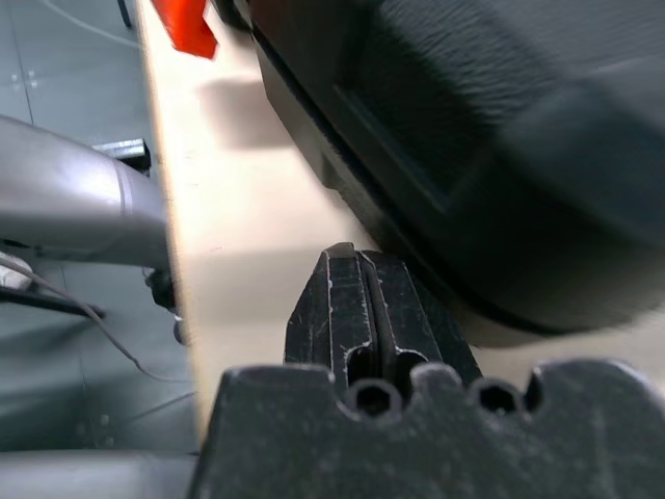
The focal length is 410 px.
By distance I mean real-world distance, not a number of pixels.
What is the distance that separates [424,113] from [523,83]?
15 millimetres

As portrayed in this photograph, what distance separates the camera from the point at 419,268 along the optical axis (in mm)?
78

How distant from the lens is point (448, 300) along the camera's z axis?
0.075 meters

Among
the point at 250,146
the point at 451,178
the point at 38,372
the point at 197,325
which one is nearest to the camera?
the point at 451,178

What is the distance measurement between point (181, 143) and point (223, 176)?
0.060 feet

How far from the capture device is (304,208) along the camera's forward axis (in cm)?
11.7

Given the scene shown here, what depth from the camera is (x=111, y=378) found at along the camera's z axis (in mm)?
773

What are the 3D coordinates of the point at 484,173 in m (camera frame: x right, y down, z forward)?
(0.022, -0.010, 0.059)

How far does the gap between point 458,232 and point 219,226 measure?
6.9 centimetres

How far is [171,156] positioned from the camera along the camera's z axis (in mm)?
123

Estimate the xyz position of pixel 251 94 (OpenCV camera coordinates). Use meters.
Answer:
(-0.026, -0.050, 0.136)

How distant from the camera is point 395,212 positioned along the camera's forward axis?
0.262 feet

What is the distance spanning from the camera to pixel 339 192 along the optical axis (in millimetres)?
118

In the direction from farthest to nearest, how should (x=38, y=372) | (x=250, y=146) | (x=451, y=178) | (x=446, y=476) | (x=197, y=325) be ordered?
(x=38, y=372), (x=250, y=146), (x=197, y=325), (x=451, y=178), (x=446, y=476)

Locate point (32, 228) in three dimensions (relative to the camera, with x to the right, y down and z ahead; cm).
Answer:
(-20.3, -1.1, 27.6)

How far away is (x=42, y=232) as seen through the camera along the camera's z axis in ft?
0.928

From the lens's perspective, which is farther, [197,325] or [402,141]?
[197,325]

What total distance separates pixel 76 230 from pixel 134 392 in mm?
576

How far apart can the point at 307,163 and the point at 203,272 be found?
4.4 centimetres

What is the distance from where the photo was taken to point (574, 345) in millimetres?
99

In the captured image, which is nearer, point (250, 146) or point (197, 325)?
point (197, 325)

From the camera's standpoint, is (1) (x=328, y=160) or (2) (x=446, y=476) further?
(1) (x=328, y=160)
